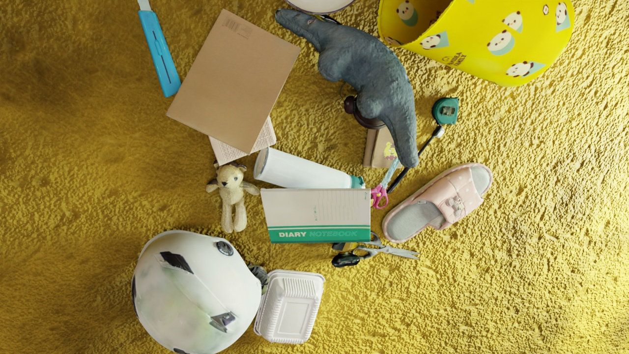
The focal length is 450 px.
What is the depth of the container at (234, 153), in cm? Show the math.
Edges: (213, 151), (274, 130)
Physical size: about 11.5 cm
Size in pixels = sqrt((274 - 213)^2 + (151 - 130)^2) = 65 px
Distance = focal length * physical size / size in pixels = 450 * 11.5 / 65 = 79.6 cm
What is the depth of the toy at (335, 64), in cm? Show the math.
Edges: (280, 9), (419, 163)
Physical size: about 35.6 cm
Size in pixels = sqrt((419 - 280)^2 + (163 - 9)^2) = 207 px
Distance = focal length * physical size / size in pixels = 450 * 35.6 / 207 = 77.4 cm
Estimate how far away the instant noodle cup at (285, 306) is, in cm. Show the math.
Edges: (298, 271), (279, 343)
Physical size: about 16.5 cm
Size in pixels = sqrt((298 - 279)^2 + (343 - 271)^2) = 74 px
Distance = focal length * physical size / size in pixels = 450 * 16.5 / 74 = 100.3 cm
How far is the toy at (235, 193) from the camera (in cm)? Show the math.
Edges: (215, 161), (244, 229)
Physical size: about 14.2 cm
Size in pixels = sqrt((244 - 215)^2 + (229 - 161)^2) = 74 px
Distance = focal length * physical size / size in pixels = 450 * 14.2 / 74 = 86.4 cm
